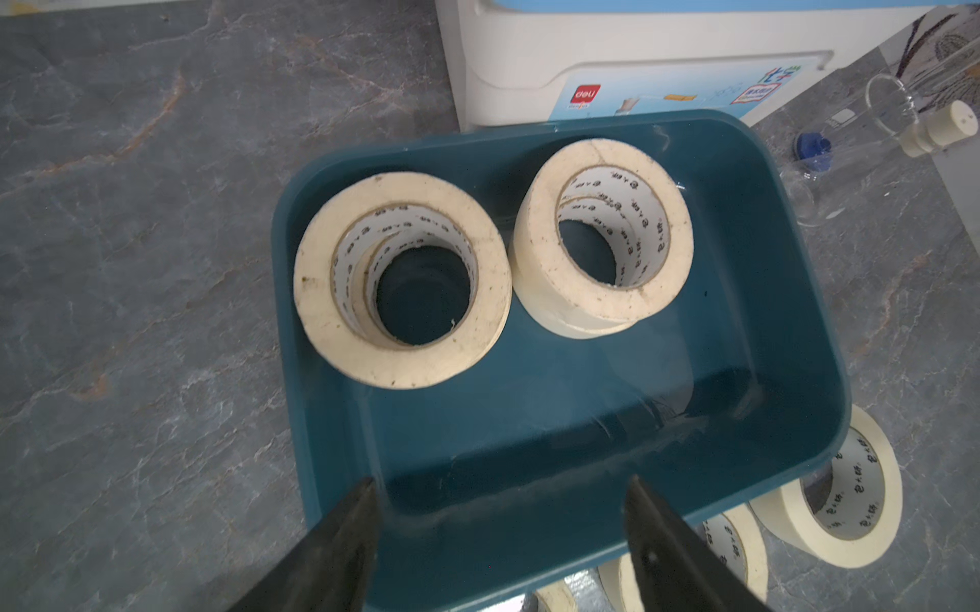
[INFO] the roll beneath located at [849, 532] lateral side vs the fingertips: Right.
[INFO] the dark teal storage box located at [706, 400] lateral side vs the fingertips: Right.
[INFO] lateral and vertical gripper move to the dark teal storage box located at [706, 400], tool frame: Right: 17.6 cm, down: 11.3 cm.
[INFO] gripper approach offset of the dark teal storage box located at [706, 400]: 16.1 cm.
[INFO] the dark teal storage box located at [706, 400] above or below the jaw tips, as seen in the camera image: Above.
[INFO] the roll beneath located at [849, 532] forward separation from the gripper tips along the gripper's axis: 9.8 cm.
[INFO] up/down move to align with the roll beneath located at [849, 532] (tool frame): Down: 18.2 cm.
